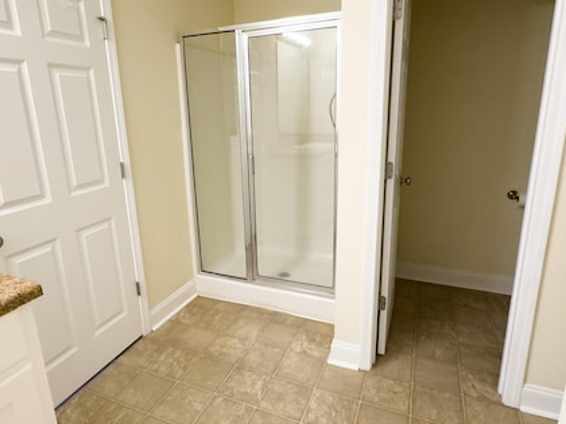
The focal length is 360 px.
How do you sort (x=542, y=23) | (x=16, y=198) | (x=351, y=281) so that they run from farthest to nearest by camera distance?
(x=542, y=23)
(x=351, y=281)
(x=16, y=198)

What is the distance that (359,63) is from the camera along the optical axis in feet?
5.06

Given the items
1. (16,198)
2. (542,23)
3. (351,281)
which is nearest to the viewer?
(16,198)

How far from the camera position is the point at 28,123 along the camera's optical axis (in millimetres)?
1438

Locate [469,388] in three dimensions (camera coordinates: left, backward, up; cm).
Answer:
(-90, -182, -85)

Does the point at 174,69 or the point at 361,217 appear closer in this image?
the point at 361,217

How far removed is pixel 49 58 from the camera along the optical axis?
1.48m

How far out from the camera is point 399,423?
163cm

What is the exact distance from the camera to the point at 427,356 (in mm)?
2052

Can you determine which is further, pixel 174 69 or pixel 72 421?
pixel 174 69

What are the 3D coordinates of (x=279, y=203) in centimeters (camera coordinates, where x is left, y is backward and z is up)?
(4, -300, 7)

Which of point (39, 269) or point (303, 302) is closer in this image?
point (39, 269)

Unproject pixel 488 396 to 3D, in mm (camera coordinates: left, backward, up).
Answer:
(-965, -1778, -868)

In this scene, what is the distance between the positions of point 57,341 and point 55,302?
7.4 inches

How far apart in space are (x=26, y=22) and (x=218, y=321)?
1.91 meters

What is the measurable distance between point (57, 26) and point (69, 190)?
2.41 ft

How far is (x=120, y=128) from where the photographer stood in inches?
73.7

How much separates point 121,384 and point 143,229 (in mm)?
838

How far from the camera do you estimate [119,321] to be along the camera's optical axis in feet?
6.59

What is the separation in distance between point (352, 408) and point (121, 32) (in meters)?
2.21

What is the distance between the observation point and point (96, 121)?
1738mm

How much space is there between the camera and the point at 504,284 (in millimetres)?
2697

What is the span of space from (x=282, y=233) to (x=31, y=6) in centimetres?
218
